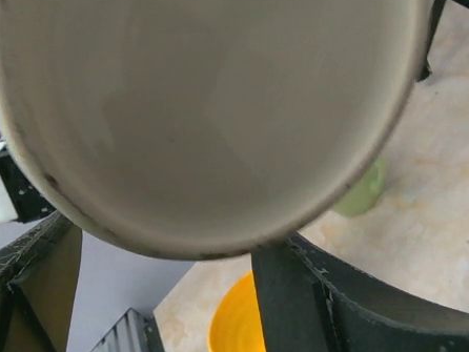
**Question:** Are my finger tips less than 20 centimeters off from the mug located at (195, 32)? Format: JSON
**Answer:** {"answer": true}

